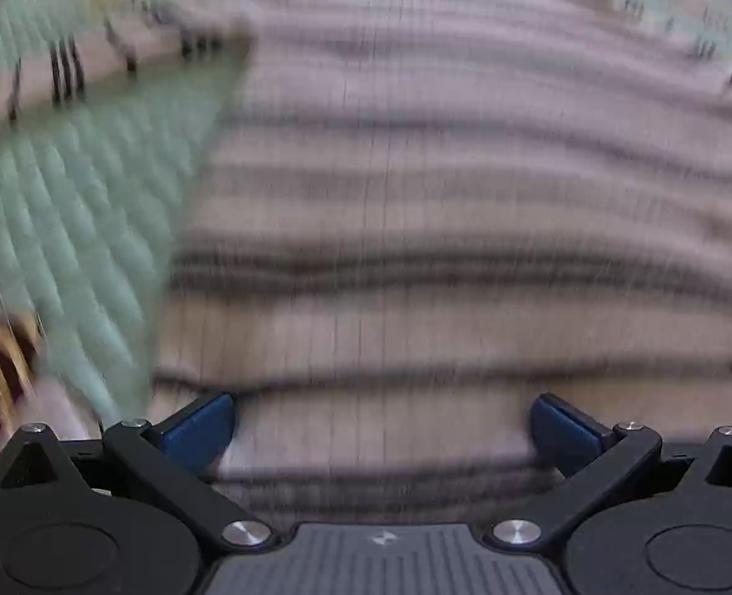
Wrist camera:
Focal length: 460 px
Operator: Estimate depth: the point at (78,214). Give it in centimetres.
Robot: Around 21.3 centimetres.
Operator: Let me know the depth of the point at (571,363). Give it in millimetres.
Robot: Looks like 159 millimetres.
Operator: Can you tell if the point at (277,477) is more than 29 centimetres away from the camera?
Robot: no
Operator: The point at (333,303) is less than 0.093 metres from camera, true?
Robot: no
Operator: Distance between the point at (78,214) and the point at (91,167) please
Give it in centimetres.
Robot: It's about 4.0 centimetres.
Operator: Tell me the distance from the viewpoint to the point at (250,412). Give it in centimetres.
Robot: Depth: 14.7 centimetres.
